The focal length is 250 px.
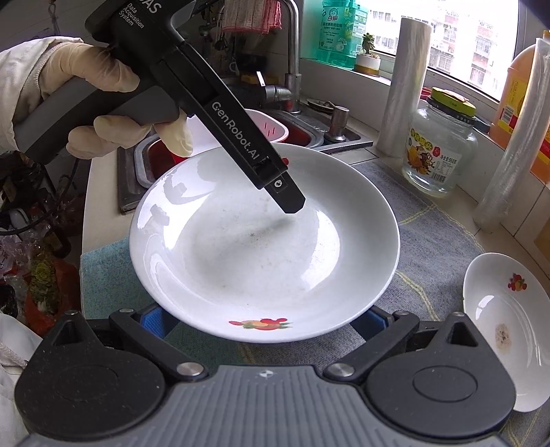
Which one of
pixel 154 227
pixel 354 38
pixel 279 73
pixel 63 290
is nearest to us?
pixel 154 227

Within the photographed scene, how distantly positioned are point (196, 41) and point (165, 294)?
1272mm

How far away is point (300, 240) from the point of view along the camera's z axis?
16.7 centimetres

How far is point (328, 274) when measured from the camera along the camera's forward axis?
15.0cm

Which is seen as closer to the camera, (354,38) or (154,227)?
(154,227)

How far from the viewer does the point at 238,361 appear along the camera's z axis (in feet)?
0.536

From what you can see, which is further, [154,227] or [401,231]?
[401,231]

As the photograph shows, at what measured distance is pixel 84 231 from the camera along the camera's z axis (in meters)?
0.256

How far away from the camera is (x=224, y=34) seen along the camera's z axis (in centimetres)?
73.6

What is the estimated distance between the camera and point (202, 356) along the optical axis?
6.49 inches

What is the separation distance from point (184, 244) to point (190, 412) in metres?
0.127

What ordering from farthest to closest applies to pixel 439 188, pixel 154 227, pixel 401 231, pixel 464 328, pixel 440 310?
pixel 439 188, pixel 401 231, pixel 440 310, pixel 154 227, pixel 464 328

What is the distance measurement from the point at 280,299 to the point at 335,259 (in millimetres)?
46

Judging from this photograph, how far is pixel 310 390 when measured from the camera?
0.164 feet

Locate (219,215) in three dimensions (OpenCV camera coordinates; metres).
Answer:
(-0.032, -0.015, 0.179)

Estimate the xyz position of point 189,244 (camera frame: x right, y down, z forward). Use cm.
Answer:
(-4.9, 0.5, 16.1)

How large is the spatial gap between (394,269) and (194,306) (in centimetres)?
10.2

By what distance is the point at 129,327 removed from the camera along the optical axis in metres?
0.073

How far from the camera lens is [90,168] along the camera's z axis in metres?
0.358

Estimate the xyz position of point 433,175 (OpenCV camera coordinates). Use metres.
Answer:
(0.239, -0.086, 0.300)

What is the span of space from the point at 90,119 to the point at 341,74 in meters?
0.559

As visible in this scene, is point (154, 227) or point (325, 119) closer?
point (154, 227)
